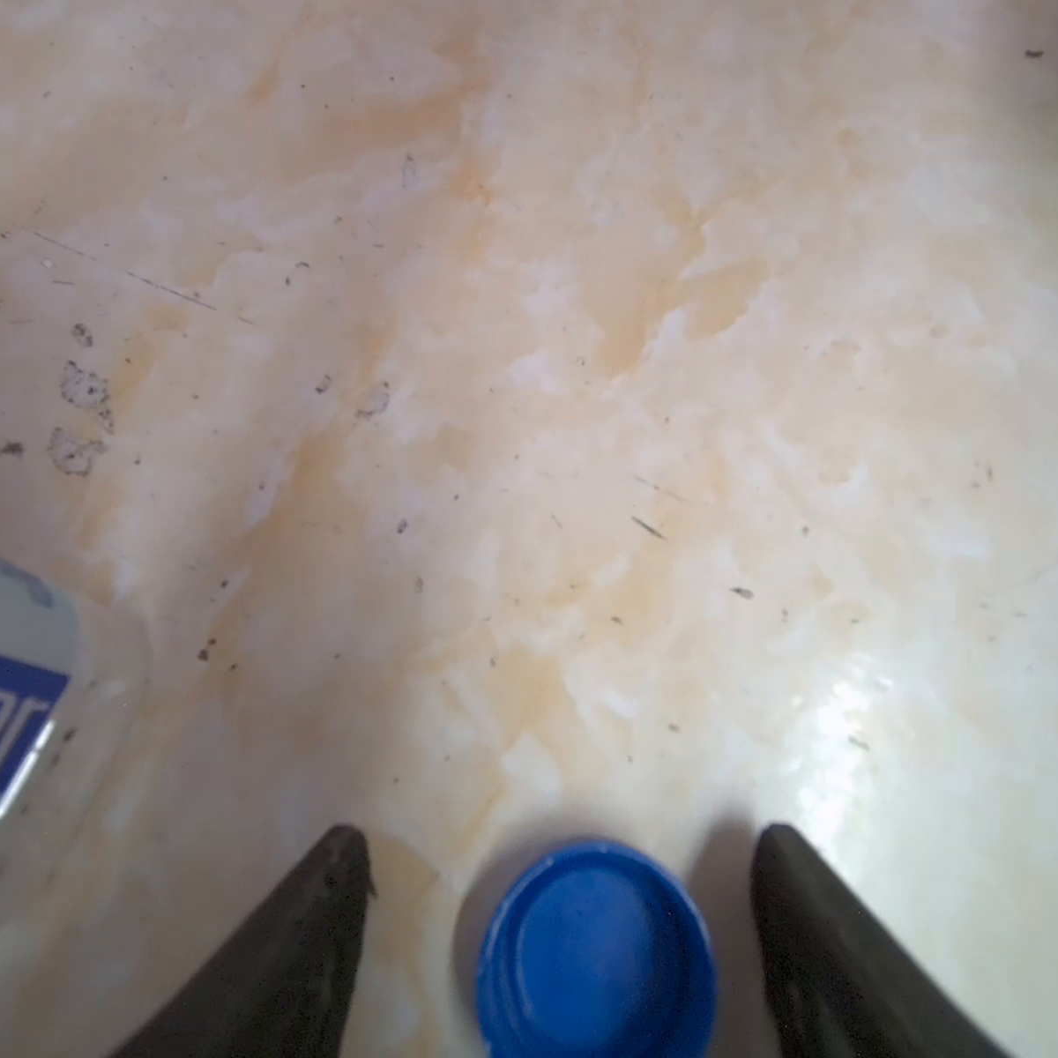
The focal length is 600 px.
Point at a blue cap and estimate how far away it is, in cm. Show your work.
Pixel: (598, 982)
Edge pixels: (482, 949), (711, 949)
Span in pixels = 711 − 482 = 229 px
Actual span ≈ 3.4 cm
Distance from the camera = focal length × actual span / span in pixels = 600 × 3.4 / 229 = 8.9 cm
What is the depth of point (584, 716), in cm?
10.5
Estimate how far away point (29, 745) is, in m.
0.08
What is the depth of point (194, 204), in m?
0.15
